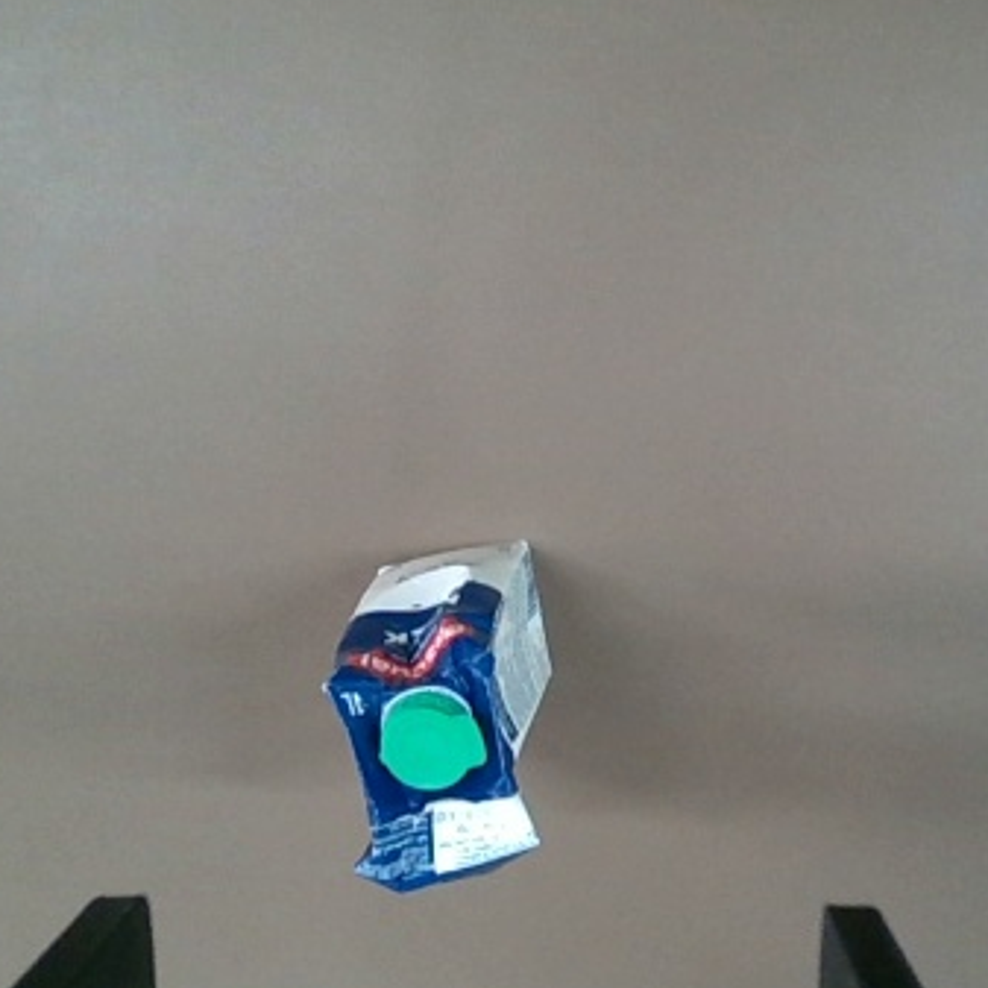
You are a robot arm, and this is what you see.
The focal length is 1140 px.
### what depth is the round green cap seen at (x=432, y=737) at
about 37.2 centimeters

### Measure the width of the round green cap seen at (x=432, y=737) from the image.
about 3.3 centimeters

